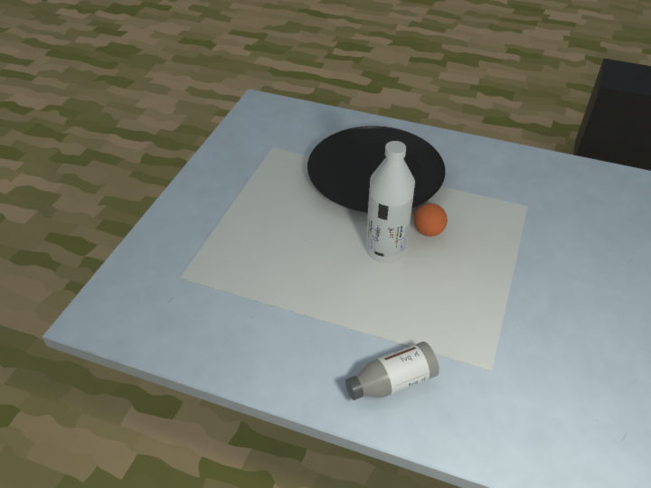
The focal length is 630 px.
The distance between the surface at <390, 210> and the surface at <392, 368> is 24.7 centimetres.
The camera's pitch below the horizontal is 45°.
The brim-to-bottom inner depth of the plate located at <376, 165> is 1.6 centimetres.
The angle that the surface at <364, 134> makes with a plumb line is 68°.
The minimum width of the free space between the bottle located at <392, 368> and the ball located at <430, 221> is 23.0 centimetres.
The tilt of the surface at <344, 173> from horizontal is 0°.
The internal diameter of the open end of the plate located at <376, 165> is 25.7 centimetres.
